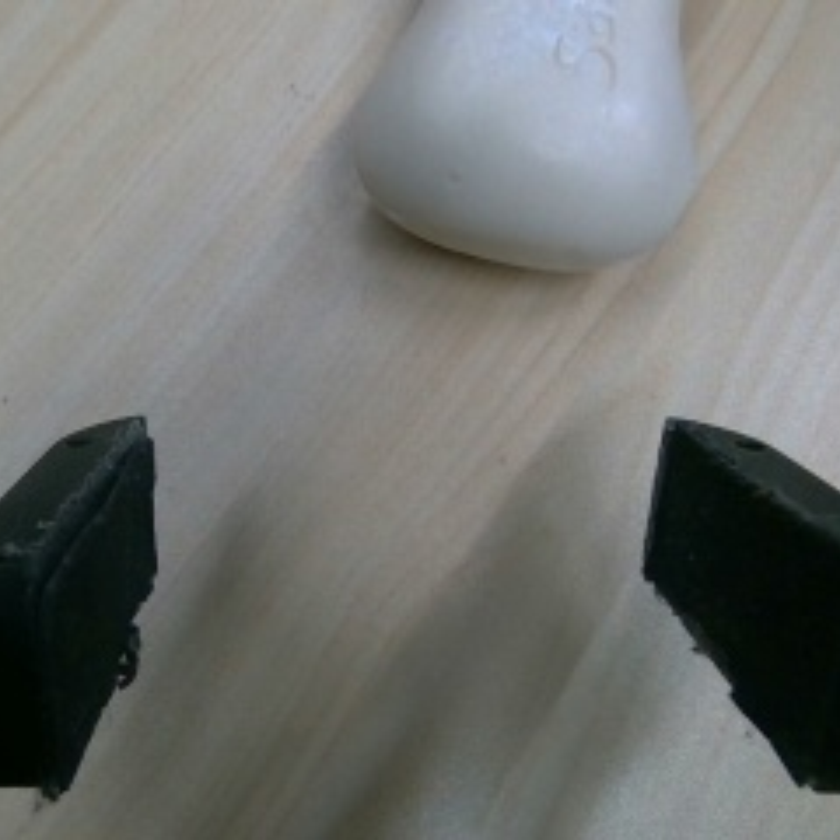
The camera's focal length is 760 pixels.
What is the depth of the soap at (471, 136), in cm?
11.4
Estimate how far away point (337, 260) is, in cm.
13.6
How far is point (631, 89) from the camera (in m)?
0.107
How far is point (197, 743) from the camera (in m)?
0.120
